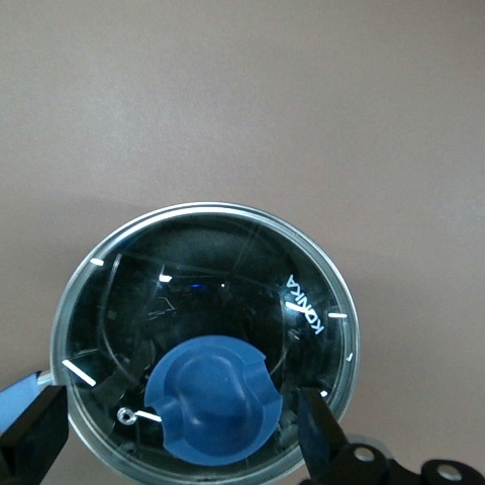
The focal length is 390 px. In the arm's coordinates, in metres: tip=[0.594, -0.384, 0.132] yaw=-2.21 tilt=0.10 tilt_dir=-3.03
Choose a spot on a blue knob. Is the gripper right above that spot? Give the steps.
Blue knob: at (211, 399)
Spot straight below the gripper: (184, 383)
Offset right in the picture ≈ 0.012 m
Offset up in the picture ≈ -0.007 m
Picture right, in the arm's axes = (cos(yaw), sin(yaw)) = (cos(-2.21), sin(-2.21)) = (-0.597, -0.803)
Picture up, in the arm's axes = (-sin(yaw), cos(yaw)) = (0.803, -0.597)
Move = offset right × picture right + offset up × picture up = 0.012 × (-0.597, -0.803) + (-0.007) × (0.803, -0.597) = (-0.013, -0.005) m
Goal = tip + move = (0.594, -0.384) + (-0.013, -0.005) = (0.581, -0.389) m
Distance to move = √((-0.013)² + (-0.005)²) = 0.014 m
Lined up (within 0.02 m)? 0.014 < 0.02, so yes
